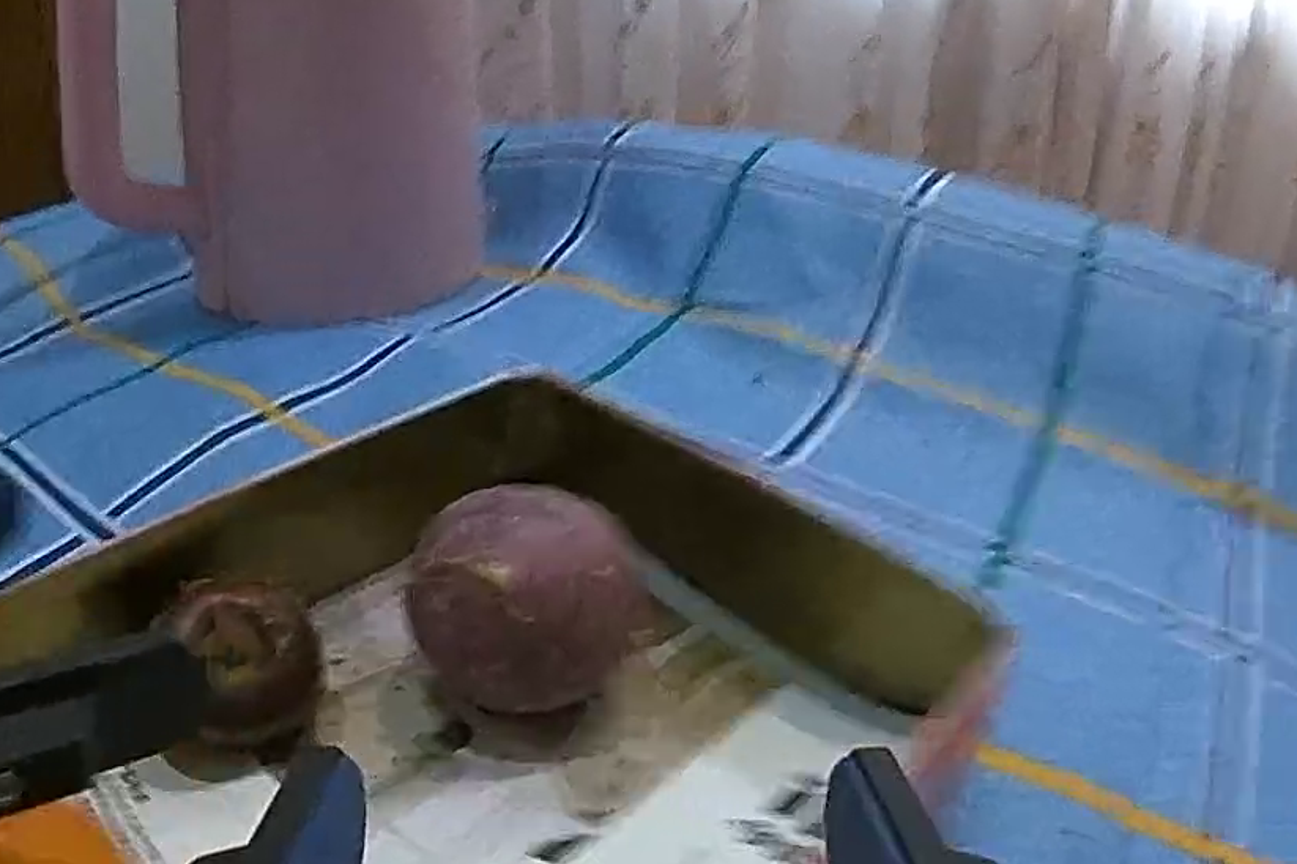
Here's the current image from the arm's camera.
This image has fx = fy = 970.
If the image is read out row by row starting from the top, is the brownish fruit at (x=520, y=599) reached before the pink jug?
a: no
b: yes
Answer: a
If the pink jug were perfectly sharp in this shot, would any blur on the brownish fruit at (x=520, y=599) come from it being behind the focus or in front of the focus?
a: behind the focus
b: in front of the focus
Answer: b
